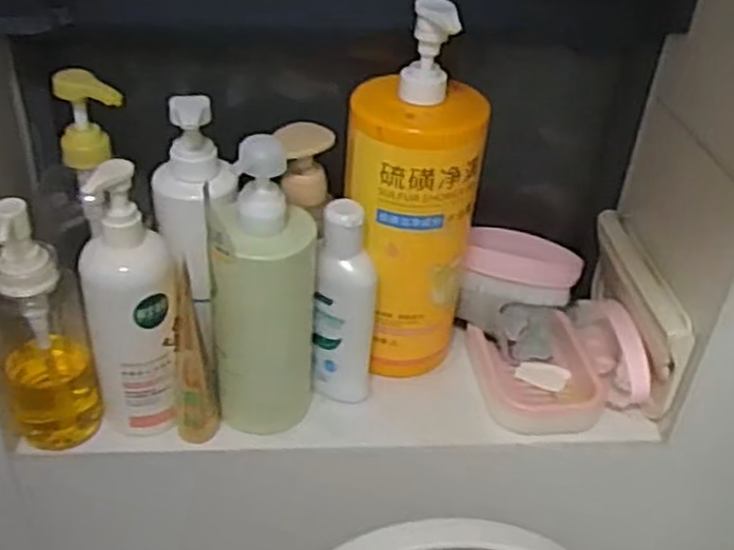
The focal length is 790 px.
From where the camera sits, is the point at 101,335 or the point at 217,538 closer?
the point at 101,335

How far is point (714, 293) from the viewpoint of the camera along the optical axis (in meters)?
0.591

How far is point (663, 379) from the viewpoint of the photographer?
652mm

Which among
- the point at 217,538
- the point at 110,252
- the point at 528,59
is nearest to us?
the point at 110,252

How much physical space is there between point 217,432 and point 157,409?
0.053 meters

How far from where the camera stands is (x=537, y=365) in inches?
28.02

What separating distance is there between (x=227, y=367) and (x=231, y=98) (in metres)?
0.247

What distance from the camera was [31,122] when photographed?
0.655m

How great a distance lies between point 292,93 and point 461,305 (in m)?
0.249

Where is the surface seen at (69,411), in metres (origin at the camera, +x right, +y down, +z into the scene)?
(-0.242, 0.111, 0.631)

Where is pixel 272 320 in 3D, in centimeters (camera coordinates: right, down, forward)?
(-7.3, 3.5, 60.5)

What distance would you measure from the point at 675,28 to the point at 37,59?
52.3 centimetres

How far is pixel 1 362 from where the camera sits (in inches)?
23.40

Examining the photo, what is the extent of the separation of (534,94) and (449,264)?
0.295 m

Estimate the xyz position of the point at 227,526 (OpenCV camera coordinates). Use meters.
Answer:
(-0.211, 0.380, 1.186)

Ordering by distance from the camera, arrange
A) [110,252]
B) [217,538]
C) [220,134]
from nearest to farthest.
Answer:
[110,252] < [220,134] < [217,538]

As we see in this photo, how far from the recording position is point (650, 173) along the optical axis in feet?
2.274

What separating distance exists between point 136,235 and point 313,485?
0.815m

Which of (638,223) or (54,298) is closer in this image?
(54,298)

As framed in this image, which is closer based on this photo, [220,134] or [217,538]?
[220,134]

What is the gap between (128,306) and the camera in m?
0.563

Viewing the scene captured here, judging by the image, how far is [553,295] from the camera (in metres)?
0.732

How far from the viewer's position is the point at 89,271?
56.1 centimetres
